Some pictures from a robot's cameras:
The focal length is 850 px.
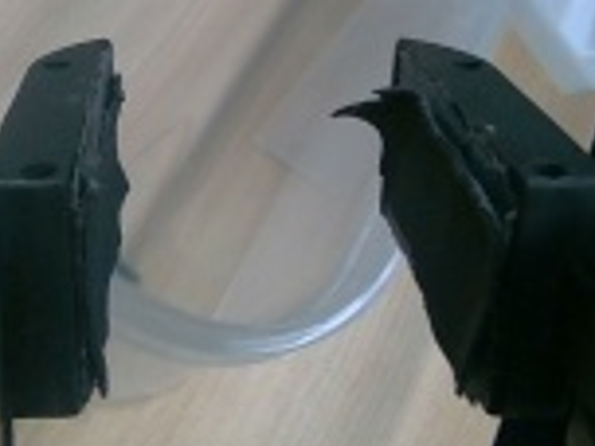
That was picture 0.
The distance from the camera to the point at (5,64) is 9.4 inches.
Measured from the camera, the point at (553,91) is 12.5 inches away.
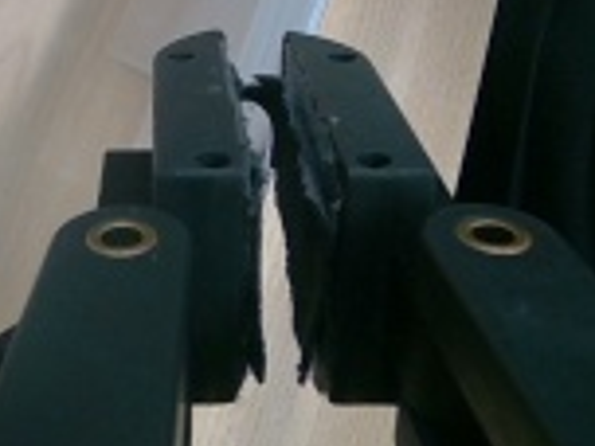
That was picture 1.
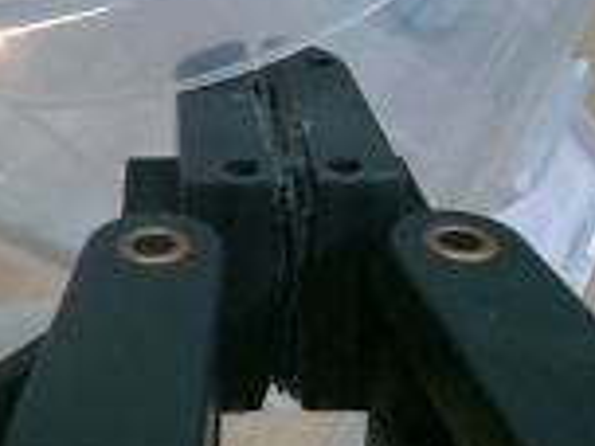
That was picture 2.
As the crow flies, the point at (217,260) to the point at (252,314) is 0.6 inches.
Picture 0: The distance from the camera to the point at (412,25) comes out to 7.0 inches.
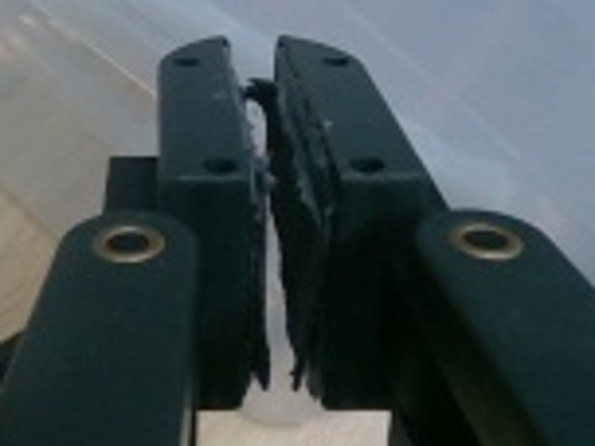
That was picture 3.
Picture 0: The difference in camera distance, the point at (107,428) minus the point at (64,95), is 5.0 inches.
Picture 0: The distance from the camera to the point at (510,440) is 11.6 inches.
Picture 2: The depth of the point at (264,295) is 3.5 inches.
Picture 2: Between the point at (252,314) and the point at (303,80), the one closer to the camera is the point at (252,314).
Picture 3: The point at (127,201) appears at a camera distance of 3.6 inches.
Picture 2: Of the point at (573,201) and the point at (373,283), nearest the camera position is the point at (373,283).
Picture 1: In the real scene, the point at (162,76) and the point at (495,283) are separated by 2.1 inches, point to point.
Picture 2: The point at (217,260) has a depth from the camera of 3.0 inches.
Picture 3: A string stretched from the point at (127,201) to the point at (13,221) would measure 6.9 inches.
